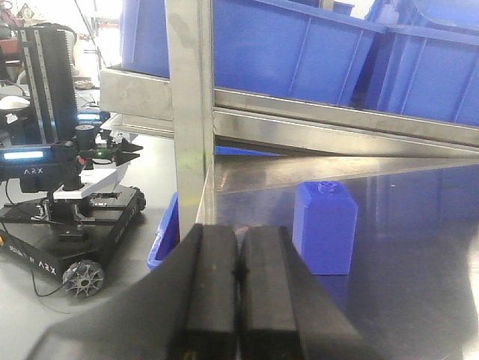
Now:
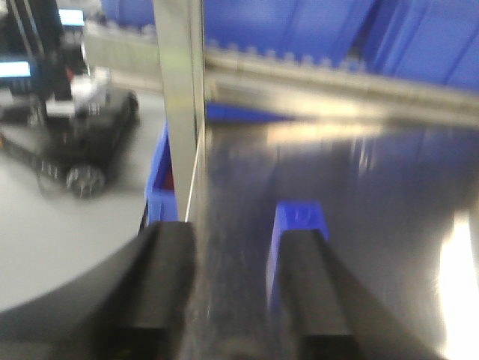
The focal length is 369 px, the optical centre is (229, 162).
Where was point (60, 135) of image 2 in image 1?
[63, 228]
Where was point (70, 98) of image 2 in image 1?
[78, 187]
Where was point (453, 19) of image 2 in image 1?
[447, 58]
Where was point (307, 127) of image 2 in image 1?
[319, 158]
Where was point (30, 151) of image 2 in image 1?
[30, 245]
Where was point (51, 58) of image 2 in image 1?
[65, 145]
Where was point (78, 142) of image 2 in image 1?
[81, 236]
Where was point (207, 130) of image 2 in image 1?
[216, 160]
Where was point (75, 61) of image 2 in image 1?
[88, 149]
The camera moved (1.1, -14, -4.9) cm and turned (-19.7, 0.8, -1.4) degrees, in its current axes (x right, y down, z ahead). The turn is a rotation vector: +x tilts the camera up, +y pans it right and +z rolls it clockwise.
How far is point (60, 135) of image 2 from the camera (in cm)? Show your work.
In image 1: (63, 228)
Lens distortion: small
With the camera's turn undone = (63, 228) rotated by (19.7, -0.8, 1.4) degrees = (57, 96)
Parallax in y = 96 - 135 = -39 px
Pixels from centre = 96 - 162 = -66 px
Depth = (focal length * move down - pixels from centre * move ahead) / parallax = (369 * (-14) - (-66) * (-4.9)) / (-39) = (-5166 - 323.4) / (-39) = -5489.4 / (-39) = 140.8 cm
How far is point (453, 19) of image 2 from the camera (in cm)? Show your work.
In image 1: (447, 58)
Lens distortion: small
With the camera's turn undone = (447, 58) rotated by (19.7, -0.8, 1.4) degrees = (482, -92)
Parallax in y = -92 - 19 = -111 px
Pixels from centre = -92 - 162 = -254 px
Depth = (focal length * move down - pixels from centre * move ahead) / parallax = (369 * (-14) - (-254) * (-4.9)) / (-111) = (-5166 - 1244.6) / (-111) = -6410.6 / (-111) = 57.8 cm
